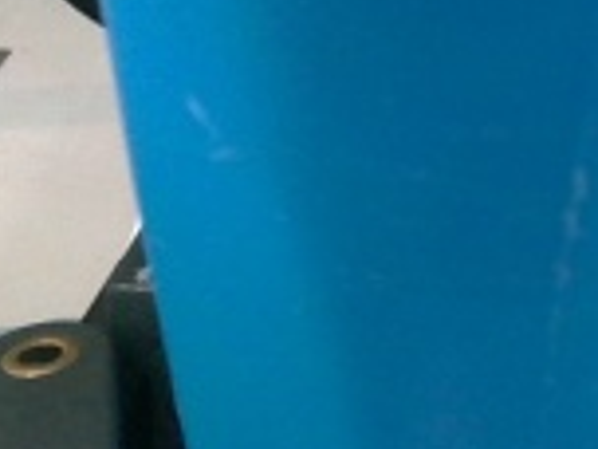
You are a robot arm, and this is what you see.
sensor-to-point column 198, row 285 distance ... 0.059 meters.
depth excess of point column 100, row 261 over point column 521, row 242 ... 1.154 meters.
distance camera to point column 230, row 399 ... 0.064 meters.
